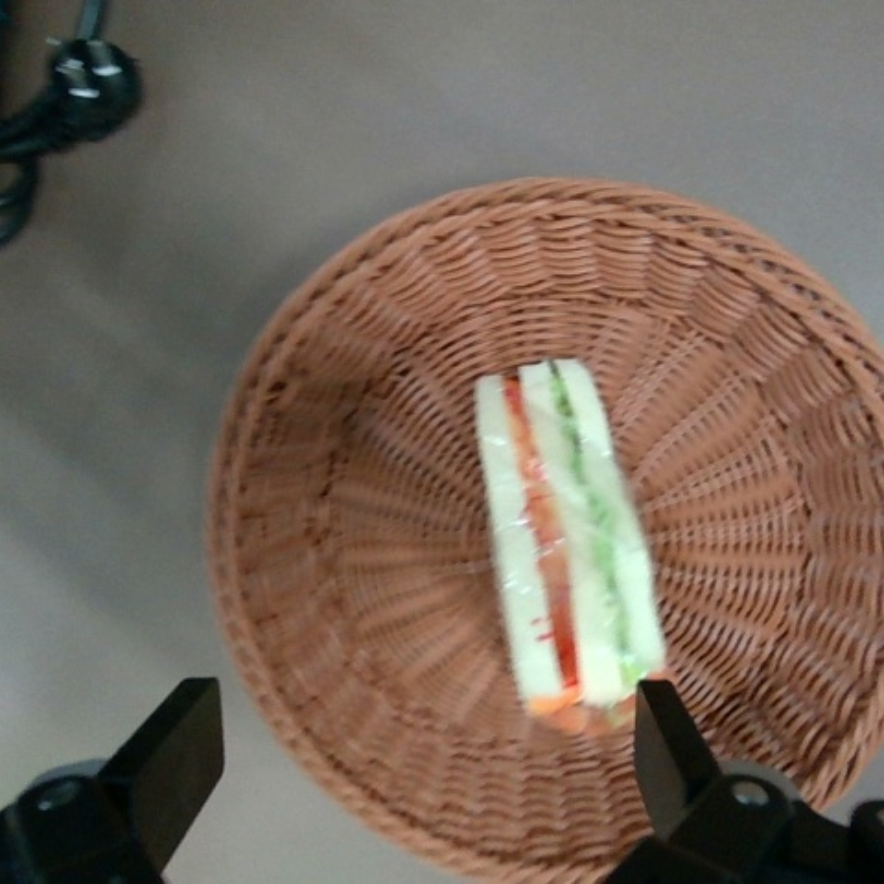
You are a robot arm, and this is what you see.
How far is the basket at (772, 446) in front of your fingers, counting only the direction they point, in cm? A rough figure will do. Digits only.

14

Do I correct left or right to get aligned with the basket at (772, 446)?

right

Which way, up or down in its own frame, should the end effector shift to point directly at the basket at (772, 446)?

up

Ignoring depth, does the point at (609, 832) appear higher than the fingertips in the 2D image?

no

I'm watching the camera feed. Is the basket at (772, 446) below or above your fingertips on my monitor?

above

